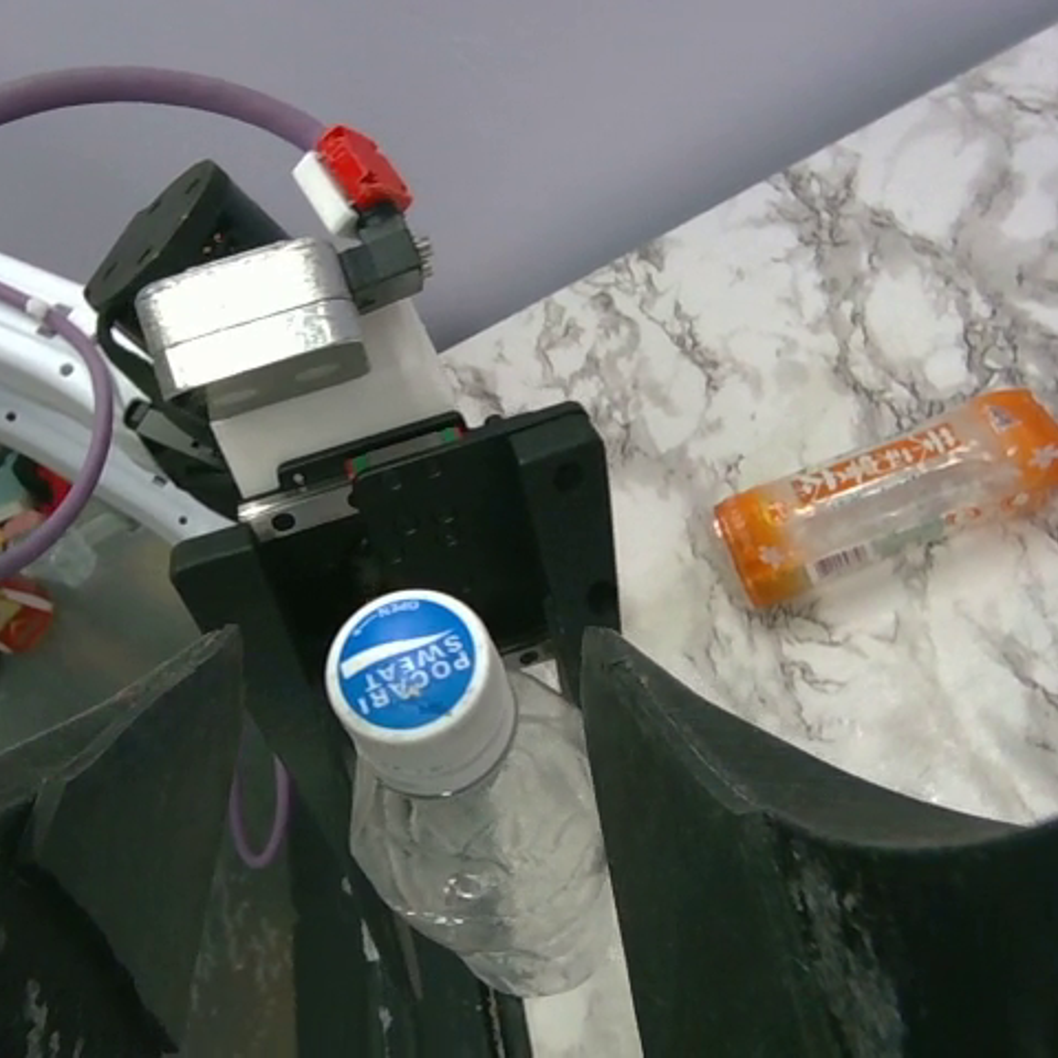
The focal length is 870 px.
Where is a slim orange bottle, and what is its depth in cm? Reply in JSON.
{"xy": [12, 611], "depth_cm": 84.1}
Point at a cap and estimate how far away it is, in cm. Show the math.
Location: (415, 673)
Edge pixels: (375, 600), (467, 783)
Apparent size = √((467 - 375)² + (783 - 600)²) = 205 px
Real size ≈ 3.7 cm
Distance = focal length × real size / apparent size = 870 × 3.7 / 205 = 15.7 cm
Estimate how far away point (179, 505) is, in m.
0.51
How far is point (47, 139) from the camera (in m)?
0.63
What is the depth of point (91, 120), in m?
0.62
